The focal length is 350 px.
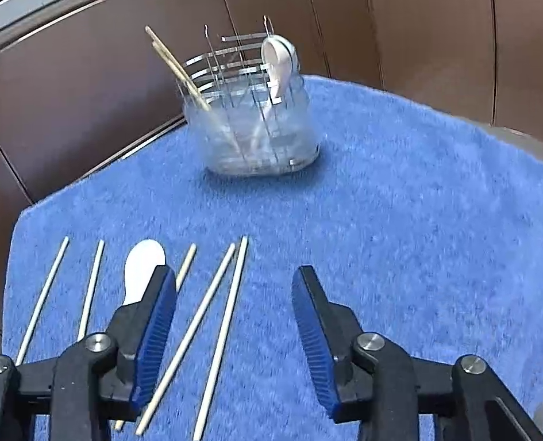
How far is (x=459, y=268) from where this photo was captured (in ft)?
0.844

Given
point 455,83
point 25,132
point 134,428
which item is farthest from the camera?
point 455,83

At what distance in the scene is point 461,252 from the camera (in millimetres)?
268

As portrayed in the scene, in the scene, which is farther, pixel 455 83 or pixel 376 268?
pixel 455 83

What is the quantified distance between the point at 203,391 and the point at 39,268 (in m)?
0.282

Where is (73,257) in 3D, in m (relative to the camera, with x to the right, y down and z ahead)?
(-0.234, 0.049, 0.373)

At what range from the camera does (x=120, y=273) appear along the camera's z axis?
0.338m

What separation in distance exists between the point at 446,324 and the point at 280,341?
12.4 cm

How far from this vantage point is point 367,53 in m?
1.093

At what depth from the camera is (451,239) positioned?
281 mm

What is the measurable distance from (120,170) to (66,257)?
0.183 metres

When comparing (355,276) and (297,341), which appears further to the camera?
(355,276)

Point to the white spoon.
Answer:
(142,266)

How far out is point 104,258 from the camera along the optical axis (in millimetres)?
361

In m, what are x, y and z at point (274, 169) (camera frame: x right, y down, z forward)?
(0.003, -0.057, 0.396)

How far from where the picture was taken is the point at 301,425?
0.201 m

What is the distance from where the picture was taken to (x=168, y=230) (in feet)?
1.238

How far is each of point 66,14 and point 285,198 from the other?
50.2 cm
